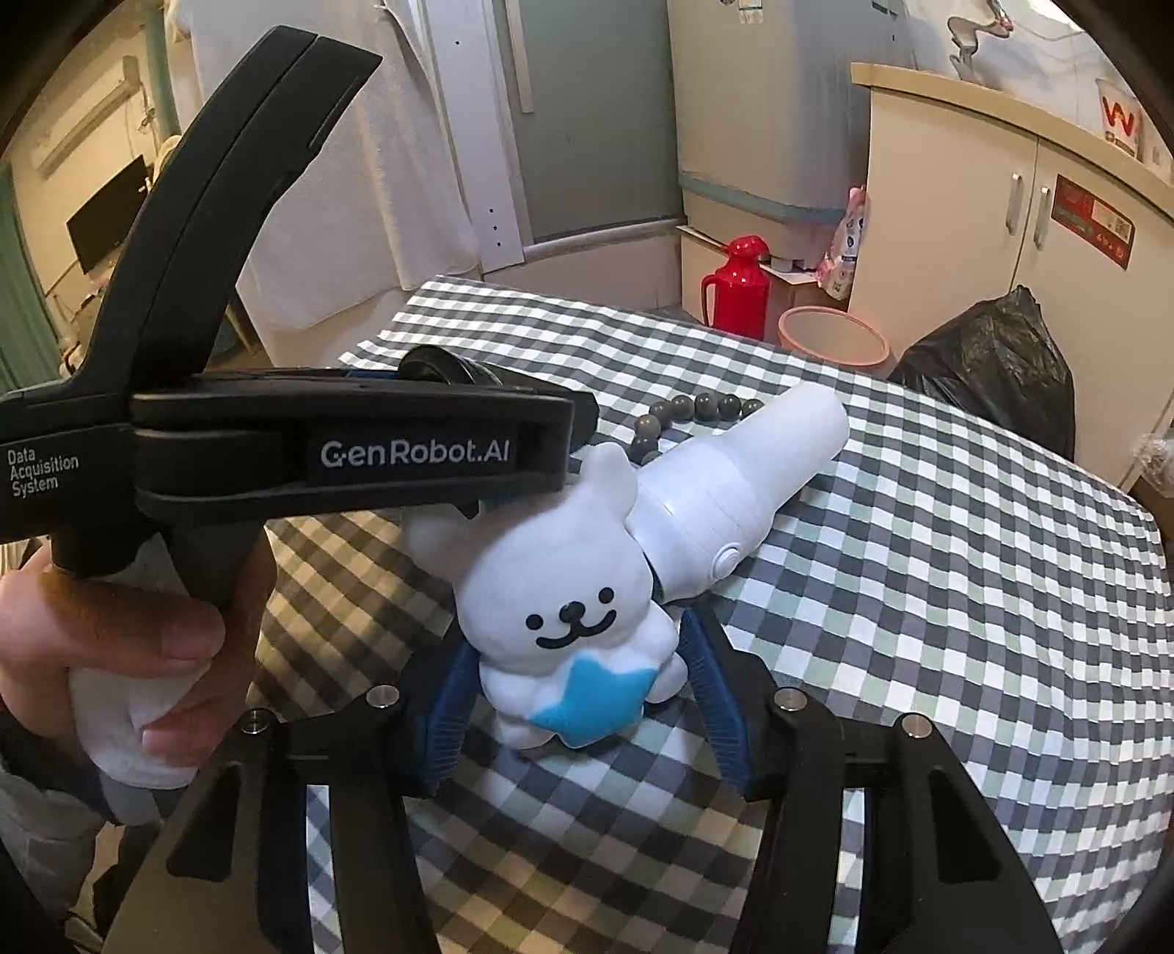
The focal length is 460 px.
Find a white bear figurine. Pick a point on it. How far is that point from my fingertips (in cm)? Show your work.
Where the fingertips would meet: at (590, 618), depth ≈ 12.9 cm
White bear figurine: at (552, 584), depth ≈ 9.1 cm
Forward = object depth - fingertip depth = 9.1 - 12.9 = -3.8 cm
Right of the fingertips ≈ -0.8 cm
Down from the fingertips ≈ -1.8 cm
Total distance = sqrt(forward^2 + right^2 + down^2) = sqrt((-3.8)^2 + (-0.8)^2 + (-1.8)^2) = 4.3 cm
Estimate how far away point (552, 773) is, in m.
0.113
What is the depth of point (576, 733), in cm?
10.0
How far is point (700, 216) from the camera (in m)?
1.019
